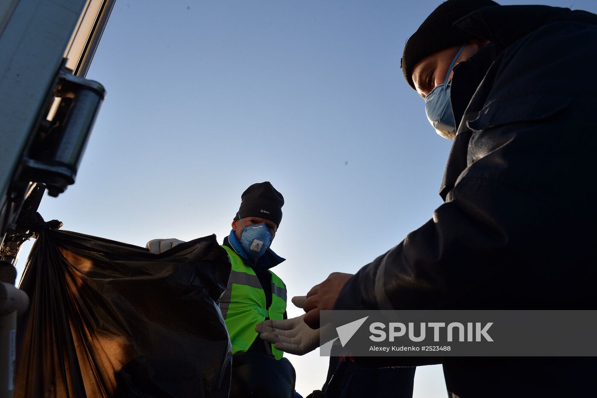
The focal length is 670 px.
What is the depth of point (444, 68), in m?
1.716
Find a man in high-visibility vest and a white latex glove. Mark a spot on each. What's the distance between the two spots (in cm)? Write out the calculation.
Man in high-visibility vest: pixel (252, 294), depth ≈ 266.7 cm
White latex glove: pixel (290, 333), depth ≈ 166.4 cm
Offset across the image ≈ 16.9 cm
Depth offset = 266.7 - 166.4 = 100.3 cm
Total distance = sqrt(offset across the image^2 + depth offset^2) = sqrt(16.9^2 + 100.3^2) = 101.7 cm
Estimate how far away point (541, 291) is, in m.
1.080
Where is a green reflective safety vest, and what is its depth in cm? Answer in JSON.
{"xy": [248, 304], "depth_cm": 261.2}
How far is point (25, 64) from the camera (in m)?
0.932
